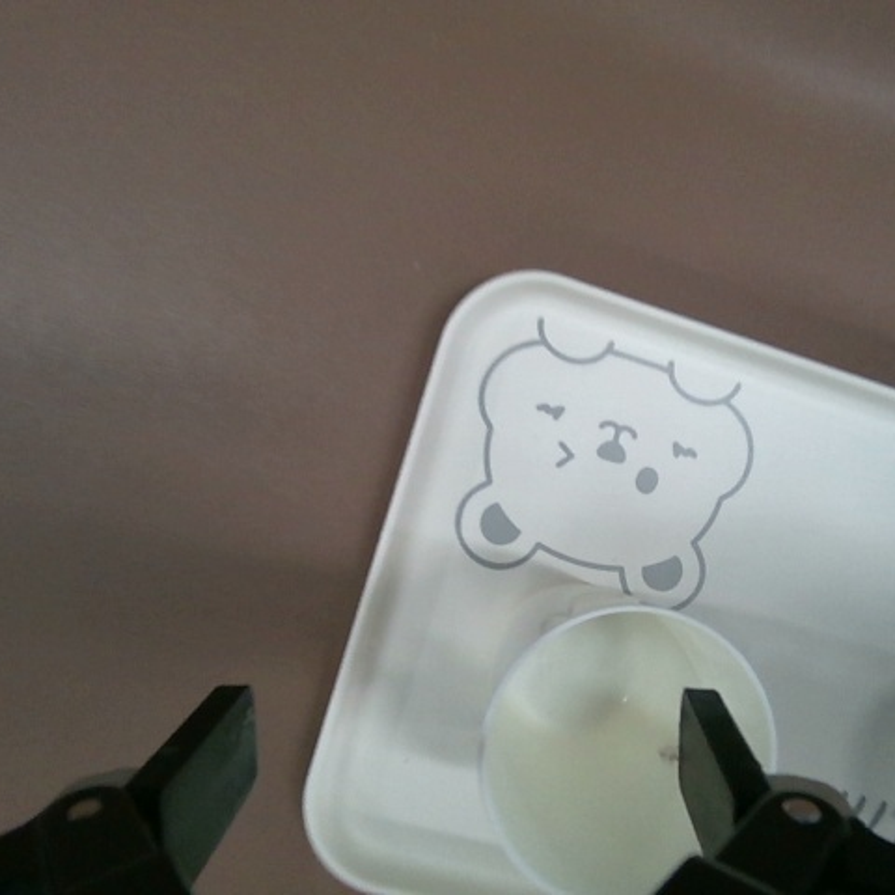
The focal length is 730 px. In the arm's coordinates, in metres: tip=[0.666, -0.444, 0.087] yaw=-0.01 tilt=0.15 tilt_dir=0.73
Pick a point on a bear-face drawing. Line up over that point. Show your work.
Bear-face drawing: pixel (610, 457)
Going straight down, the gripper lands at: (456, 635)
Offset right in the image ≈ 0.056 m
Offset up in the image ≈ 0.062 m
Image right, in the arm's axes = (cos(yaw), sin(yaw)) = (cos(-0.01), sin(-0.01)) = (1.000, -0.010)
Image up, in the arm's axes = (-sin(yaw), cos(yaw)) = (0.010, 1.000)
Move = offset right * image right + offset up * image up = 0.056 * (1.000, -0.010) + 0.062 * (0.010, 1.000) = (0.057, 0.061) m
New position = tip + move = (0.666, -0.444) + (0.057, 0.061) = (0.723, -0.383) m
Distance to move = sqrt(0.057^2 + 0.061^2) = 0.083 m
Already lined up (within 0.02 m)? 0.083 >= 0.02, so no
